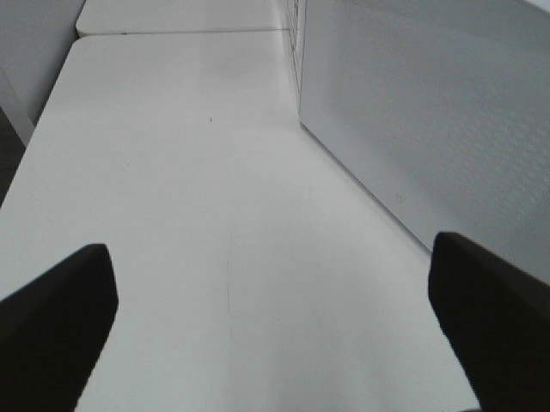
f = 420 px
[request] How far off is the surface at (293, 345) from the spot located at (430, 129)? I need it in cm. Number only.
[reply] 21.8
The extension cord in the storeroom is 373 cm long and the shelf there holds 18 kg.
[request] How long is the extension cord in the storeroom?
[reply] The extension cord is 373 cm long.
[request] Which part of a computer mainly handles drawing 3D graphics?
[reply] The graphics card (GPU).
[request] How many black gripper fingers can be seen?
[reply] There are two black gripper fingers.
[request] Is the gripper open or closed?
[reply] It is open.
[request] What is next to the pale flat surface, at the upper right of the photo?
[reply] A grey panel.
